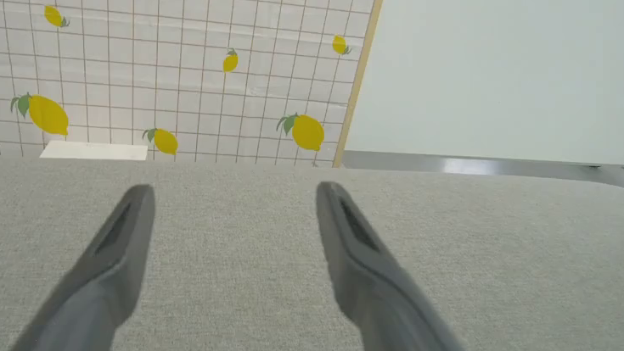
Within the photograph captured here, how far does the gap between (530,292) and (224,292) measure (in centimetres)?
24.1

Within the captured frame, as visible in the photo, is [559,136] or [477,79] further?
[559,136]

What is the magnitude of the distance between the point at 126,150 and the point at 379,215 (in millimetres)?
675

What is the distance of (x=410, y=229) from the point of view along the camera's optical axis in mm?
414

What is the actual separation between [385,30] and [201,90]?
1.662ft

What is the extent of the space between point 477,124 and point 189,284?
1225mm

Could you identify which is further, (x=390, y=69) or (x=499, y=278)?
(x=390, y=69)

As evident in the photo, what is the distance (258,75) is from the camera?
92.1 centimetres

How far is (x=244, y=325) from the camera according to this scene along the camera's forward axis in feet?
0.872

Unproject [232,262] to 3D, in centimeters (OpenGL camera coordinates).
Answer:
(-6.1, -6.6, -31.4)

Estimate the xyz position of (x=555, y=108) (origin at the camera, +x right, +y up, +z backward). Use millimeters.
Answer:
(710, 200, -1404)

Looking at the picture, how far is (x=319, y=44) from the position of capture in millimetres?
928

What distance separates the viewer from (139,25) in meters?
0.795

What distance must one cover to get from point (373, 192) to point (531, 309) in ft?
0.584

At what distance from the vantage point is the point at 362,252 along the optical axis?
0.353ft

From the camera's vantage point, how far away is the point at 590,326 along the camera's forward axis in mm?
347

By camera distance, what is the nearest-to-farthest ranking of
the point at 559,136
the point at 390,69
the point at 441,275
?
1. the point at 441,275
2. the point at 390,69
3. the point at 559,136

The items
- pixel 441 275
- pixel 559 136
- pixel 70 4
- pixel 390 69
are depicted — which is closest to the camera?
pixel 441 275

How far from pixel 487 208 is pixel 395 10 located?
751mm

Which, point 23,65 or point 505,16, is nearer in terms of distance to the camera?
point 23,65

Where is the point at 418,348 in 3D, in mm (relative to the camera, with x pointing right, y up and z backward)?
(20, -33, -87)

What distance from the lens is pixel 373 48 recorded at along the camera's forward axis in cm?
112.5

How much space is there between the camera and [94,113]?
85.4 centimetres
